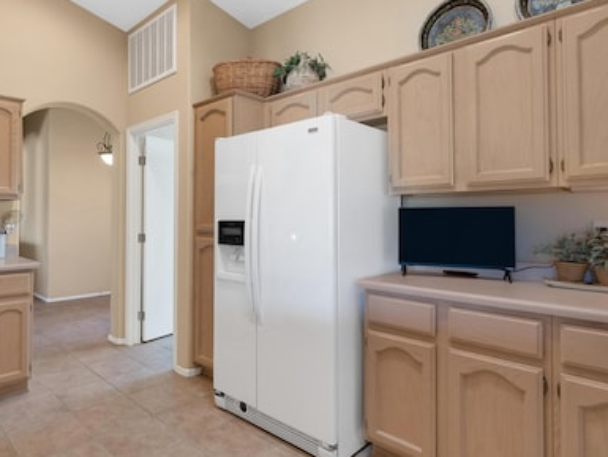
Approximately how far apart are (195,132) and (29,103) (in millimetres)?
1416

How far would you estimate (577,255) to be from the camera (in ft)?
7.07

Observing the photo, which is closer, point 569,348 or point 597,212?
point 569,348

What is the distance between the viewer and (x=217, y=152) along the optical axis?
2.61m

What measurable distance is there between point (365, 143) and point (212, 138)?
1238mm

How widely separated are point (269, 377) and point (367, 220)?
1038 mm

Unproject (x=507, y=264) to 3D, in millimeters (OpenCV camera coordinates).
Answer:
(982, 177, 2229)

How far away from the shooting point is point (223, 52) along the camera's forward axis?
3.35 metres

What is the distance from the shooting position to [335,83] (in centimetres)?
265

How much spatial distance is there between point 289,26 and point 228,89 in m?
0.86

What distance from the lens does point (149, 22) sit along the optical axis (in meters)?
3.44

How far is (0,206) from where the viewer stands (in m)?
2.97

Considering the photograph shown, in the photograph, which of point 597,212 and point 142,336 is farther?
point 142,336

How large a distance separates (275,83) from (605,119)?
6.54 feet

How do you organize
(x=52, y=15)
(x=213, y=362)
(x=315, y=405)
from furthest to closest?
(x=52, y=15)
(x=213, y=362)
(x=315, y=405)

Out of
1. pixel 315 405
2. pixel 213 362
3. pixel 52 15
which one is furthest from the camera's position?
pixel 52 15

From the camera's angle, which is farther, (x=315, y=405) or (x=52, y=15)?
(x=52, y=15)

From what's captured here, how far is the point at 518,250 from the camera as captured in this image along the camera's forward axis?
2397mm

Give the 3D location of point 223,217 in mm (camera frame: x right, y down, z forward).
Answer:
(-538, -73, 2602)

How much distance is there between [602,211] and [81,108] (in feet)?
12.4

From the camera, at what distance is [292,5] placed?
3296 mm

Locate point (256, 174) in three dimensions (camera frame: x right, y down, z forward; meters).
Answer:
(-0.30, -0.31, 2.38)

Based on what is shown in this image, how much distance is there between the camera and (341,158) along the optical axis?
2.12 metres
